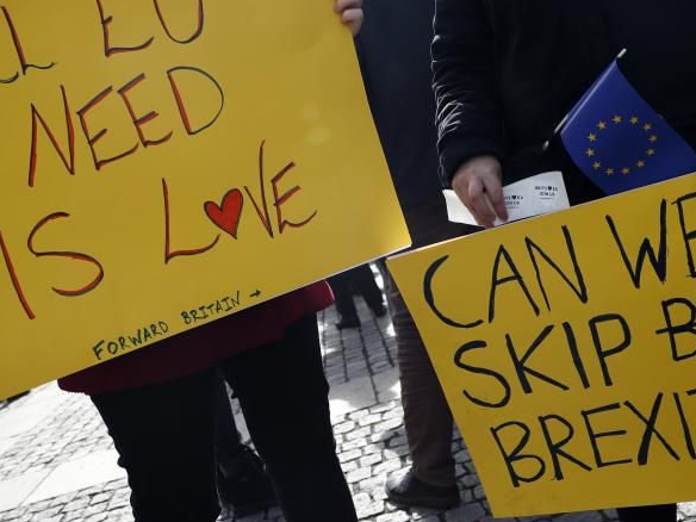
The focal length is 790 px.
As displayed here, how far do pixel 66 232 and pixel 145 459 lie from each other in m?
0.54

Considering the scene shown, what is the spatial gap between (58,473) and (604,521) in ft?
11.9

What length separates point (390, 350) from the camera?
5.77 metres

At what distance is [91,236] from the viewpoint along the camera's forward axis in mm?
1662

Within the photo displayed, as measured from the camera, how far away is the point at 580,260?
160 centimetres

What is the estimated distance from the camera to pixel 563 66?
169 centimetres

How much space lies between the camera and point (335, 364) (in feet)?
19.3

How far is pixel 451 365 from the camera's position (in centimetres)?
171

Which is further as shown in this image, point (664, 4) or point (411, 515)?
point (411, 515)

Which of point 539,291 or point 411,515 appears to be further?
point 411,515

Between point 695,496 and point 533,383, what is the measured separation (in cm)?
41

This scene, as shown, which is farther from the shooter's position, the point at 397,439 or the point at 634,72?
the point at 397,439

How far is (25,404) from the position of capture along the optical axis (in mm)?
8346

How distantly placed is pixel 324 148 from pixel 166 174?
1.23 feet

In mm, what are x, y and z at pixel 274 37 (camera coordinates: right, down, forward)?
(-167, -512, 1820)

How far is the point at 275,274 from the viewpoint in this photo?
179cm

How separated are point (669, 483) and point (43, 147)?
4.88 ft

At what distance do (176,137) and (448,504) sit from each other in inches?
76.1

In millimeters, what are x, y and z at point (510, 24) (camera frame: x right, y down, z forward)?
(356, -516, 1722)

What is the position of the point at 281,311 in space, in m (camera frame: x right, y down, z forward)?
(-0.16, 0.12, 1.89)

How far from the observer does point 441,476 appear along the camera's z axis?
10.0ft

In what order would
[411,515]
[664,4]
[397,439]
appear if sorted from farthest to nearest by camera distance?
1. [397,439]
2. [411,515]
3. [664,4]

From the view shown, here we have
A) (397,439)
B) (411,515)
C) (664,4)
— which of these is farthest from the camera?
(397,439)
